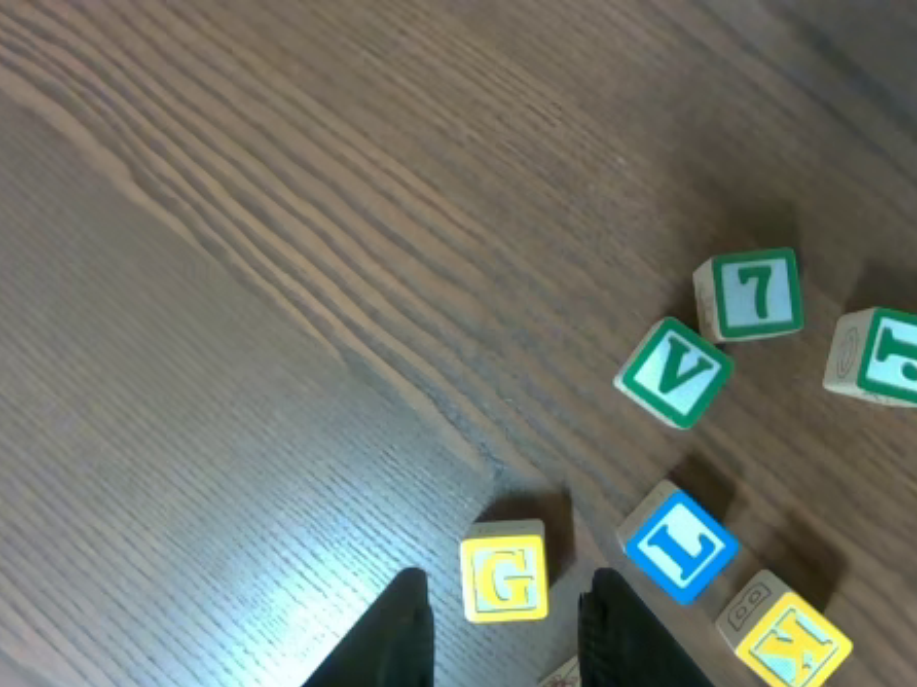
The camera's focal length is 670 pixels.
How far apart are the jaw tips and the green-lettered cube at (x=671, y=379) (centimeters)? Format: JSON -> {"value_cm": 15.8}
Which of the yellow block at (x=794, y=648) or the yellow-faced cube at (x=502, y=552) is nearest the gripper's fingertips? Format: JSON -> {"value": "yellow-faced cube"}
